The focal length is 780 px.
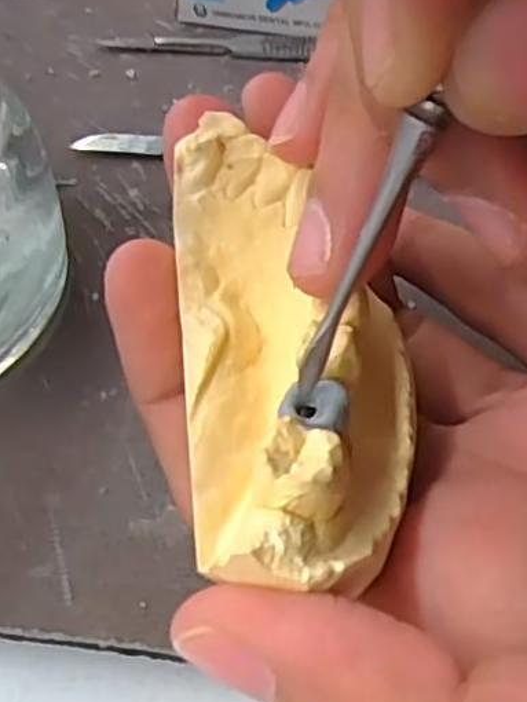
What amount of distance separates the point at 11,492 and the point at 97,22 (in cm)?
16.4

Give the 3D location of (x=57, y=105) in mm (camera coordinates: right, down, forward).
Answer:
(-57, -68, 213)

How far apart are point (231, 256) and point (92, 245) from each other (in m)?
0.071

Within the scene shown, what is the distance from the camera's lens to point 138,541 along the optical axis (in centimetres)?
12.7

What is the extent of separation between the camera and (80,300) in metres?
0.164

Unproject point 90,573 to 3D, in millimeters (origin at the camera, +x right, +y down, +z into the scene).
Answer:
(-26, 34, 122)

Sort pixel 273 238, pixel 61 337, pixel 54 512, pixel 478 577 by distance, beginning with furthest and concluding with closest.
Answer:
pixel 61 337 → pixel 54 512 → pixel 273 238 → pixel 478 577

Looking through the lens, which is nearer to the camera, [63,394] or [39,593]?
[39,593]

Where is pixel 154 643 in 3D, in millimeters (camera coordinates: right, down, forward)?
(-15, 41, 112)

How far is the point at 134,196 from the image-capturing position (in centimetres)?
18.4

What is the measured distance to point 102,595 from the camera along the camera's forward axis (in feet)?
0.391

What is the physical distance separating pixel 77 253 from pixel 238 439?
0.088 meters

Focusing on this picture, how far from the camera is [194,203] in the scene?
0.110 metres

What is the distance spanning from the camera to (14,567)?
12.4 centimetres

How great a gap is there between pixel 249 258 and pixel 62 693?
68mm

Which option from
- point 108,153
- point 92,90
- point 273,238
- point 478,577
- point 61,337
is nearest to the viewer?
point 478,577

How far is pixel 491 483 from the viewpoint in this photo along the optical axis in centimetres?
10.1

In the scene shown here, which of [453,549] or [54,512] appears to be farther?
[54,512]

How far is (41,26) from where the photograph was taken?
0.787 feet

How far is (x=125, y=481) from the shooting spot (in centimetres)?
13.5

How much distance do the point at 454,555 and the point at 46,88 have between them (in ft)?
0.593

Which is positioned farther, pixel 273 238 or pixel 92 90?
pixel 92 90

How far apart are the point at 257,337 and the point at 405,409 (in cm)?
2.3
